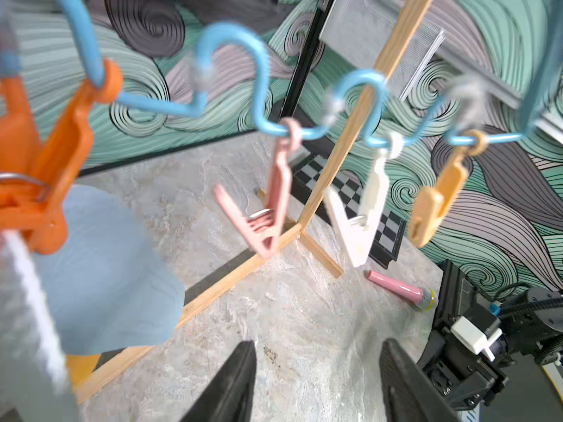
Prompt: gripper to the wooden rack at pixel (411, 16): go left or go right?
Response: right

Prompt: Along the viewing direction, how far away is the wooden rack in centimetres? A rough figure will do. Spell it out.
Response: twenty-eight centimetres

